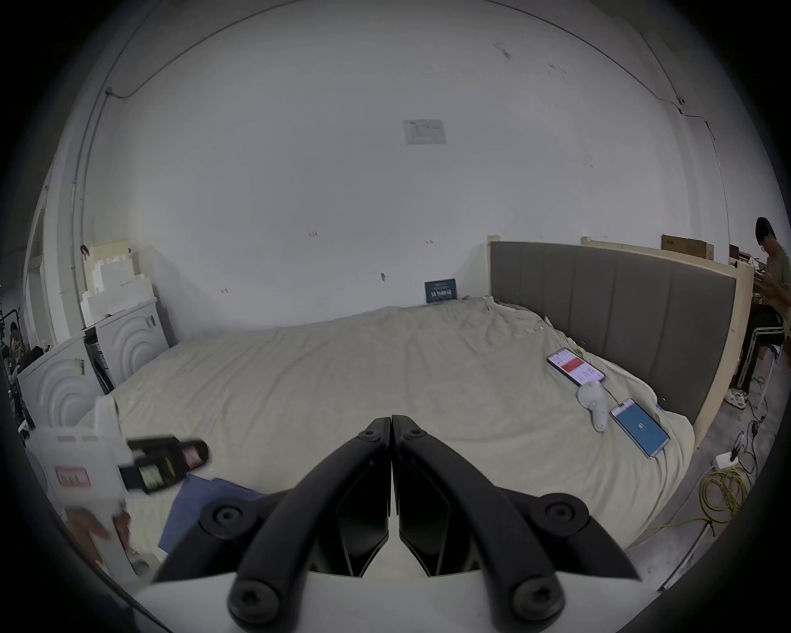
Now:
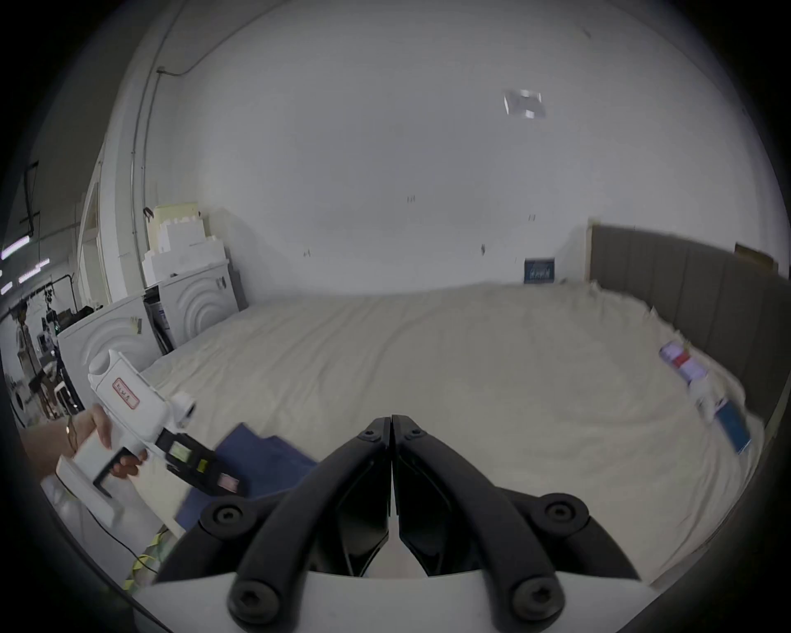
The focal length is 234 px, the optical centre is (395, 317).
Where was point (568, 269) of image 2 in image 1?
[469, 287]
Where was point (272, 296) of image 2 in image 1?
[197, 332]
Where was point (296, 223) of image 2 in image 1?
[213, 261]
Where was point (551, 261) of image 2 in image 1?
[452, 281]
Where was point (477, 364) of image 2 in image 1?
[349, 391]
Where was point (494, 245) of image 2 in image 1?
[393, 271]
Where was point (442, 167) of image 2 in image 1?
[342, 200]
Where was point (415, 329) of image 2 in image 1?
[307, 361]
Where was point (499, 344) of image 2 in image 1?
[375, 370]
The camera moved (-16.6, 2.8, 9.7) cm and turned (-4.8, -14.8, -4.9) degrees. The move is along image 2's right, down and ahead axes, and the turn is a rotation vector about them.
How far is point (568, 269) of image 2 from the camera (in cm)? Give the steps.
Match in image 1: (469, 287)
Lens distortion: too large to triangulate
Estimated depth ≈ 102.7 cm
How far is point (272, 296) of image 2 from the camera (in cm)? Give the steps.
Match in image 1: (197, 332)
Lens distortion: too large to triangulate
Estimated depth ≈ 145.0 cm
